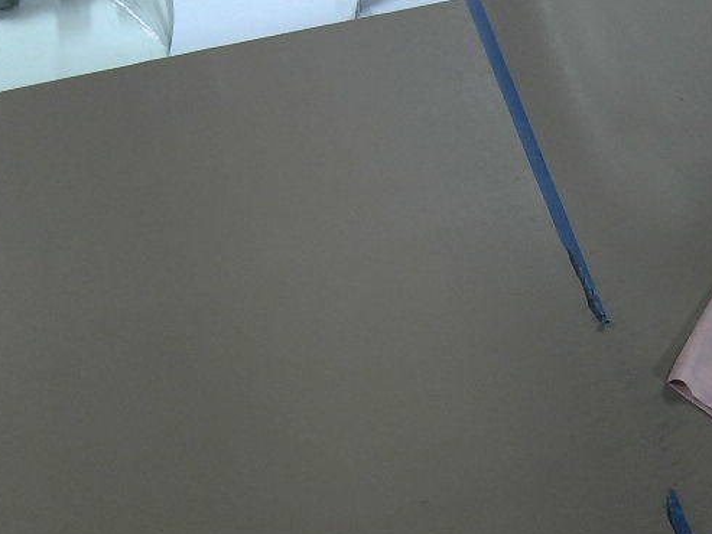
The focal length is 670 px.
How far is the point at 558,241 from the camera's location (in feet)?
1.448

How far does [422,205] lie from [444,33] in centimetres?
13.2

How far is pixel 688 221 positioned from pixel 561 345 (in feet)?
0.424

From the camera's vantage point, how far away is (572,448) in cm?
40.1

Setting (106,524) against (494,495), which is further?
(494,495)

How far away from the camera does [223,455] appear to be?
0.379m

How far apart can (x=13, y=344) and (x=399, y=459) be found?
0.234m

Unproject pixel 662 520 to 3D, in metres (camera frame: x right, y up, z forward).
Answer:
(0.182, -0.151, 0.393)

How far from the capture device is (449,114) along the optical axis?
0.462 meters

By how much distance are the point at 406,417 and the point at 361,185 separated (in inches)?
5.96

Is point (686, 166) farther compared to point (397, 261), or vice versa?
point (686, 166)

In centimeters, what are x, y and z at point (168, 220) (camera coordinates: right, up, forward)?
(-11.7, 2.9, 41.9)

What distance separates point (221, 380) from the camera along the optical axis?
1.287ft

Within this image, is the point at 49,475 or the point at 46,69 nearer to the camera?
the point at 49,475

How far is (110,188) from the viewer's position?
421mm

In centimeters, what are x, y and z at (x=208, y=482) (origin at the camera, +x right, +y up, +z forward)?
(-8.3, -12.2, 37.4)

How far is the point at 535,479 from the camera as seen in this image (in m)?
0.393

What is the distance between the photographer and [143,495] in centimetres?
36.8

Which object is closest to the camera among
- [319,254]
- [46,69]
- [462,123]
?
[319,254]

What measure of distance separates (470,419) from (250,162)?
0.697 feet

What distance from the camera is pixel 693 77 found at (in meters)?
0.493

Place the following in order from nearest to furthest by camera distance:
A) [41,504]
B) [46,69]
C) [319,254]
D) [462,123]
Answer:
[41,504] → [319,254] → [462,123] → [46,69]

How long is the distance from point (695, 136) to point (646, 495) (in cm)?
25.0
